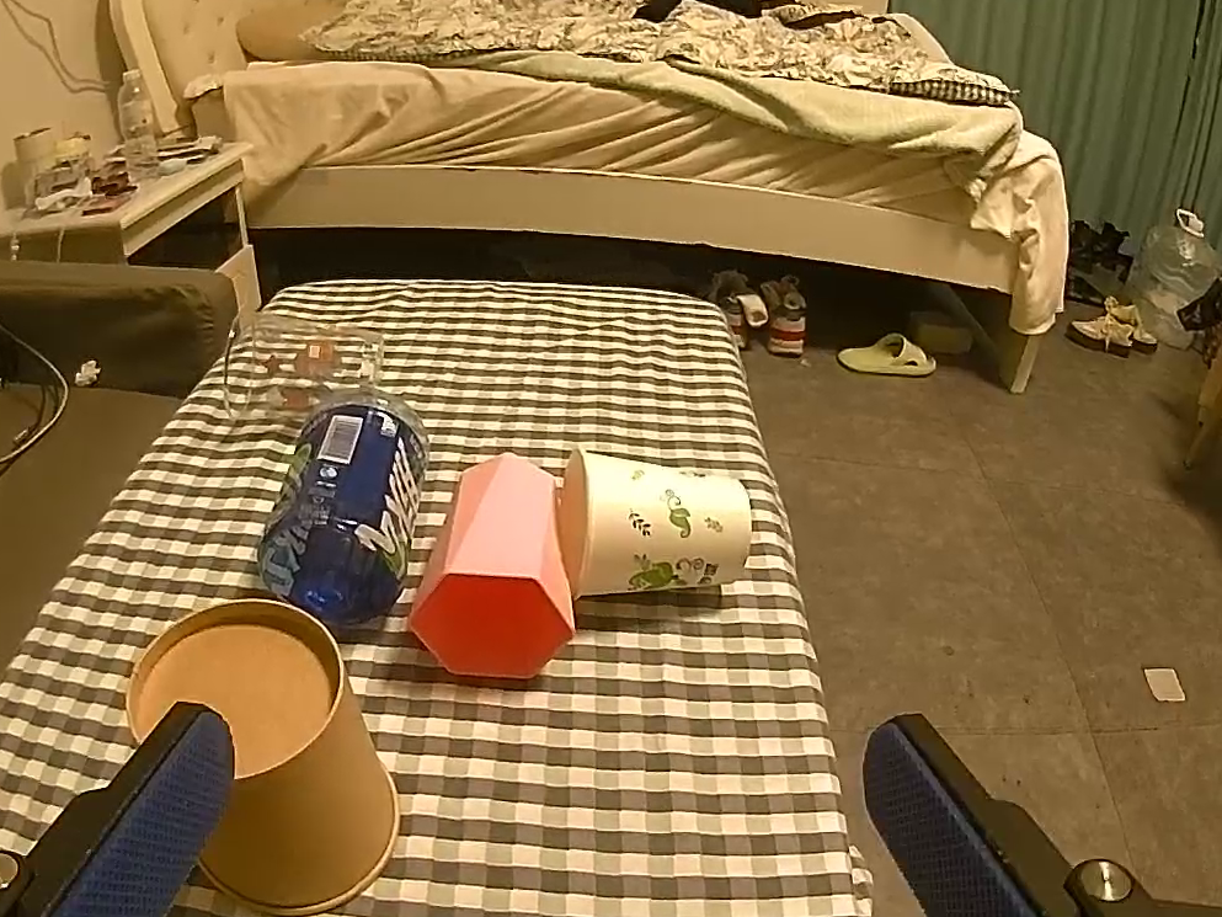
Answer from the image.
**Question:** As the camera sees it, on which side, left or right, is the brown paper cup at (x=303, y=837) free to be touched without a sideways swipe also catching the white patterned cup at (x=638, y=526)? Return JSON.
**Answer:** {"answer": "left"}

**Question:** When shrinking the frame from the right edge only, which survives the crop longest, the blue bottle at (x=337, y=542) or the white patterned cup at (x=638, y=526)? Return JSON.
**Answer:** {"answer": "the blue bottle"}

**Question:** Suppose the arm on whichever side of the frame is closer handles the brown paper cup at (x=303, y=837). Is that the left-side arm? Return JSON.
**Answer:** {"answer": "yes"}

